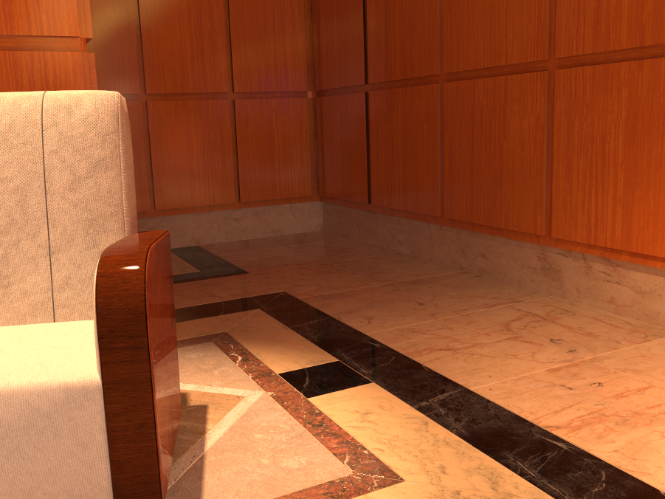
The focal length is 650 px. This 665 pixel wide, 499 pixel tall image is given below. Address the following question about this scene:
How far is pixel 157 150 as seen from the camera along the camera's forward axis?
14.8ft

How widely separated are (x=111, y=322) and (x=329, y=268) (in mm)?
2592

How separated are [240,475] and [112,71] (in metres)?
3.40

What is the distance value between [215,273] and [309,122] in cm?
170

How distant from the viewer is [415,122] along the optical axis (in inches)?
152

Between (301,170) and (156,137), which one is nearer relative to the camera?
(156,137)

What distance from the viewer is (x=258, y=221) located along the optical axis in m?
4.98

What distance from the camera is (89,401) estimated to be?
4.44 ft

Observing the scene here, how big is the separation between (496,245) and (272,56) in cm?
233

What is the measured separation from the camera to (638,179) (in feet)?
8.51

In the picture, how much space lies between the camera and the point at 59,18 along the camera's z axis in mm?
2138

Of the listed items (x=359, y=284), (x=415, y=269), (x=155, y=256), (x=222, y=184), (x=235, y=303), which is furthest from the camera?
(x=222, y=184)

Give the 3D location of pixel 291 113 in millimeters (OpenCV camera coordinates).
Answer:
(-307, -1030, 4919)

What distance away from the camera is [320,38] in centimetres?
479

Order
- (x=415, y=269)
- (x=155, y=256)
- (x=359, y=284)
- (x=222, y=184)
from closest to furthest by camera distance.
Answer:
(x=155, y=256), (x=359, y=284), (x=415, y=269), (x=222, y=184)

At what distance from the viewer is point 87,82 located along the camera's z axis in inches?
87.7

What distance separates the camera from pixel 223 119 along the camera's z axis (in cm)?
468

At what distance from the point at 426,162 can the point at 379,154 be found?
52 centimetres

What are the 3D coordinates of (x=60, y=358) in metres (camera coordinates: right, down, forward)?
(-0.59, 0.24, 1.41)

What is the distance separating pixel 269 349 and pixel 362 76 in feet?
7.94

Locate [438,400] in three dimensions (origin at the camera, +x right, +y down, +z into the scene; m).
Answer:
(0.33, 0.46, 2.03)

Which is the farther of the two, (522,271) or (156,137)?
(156,137)
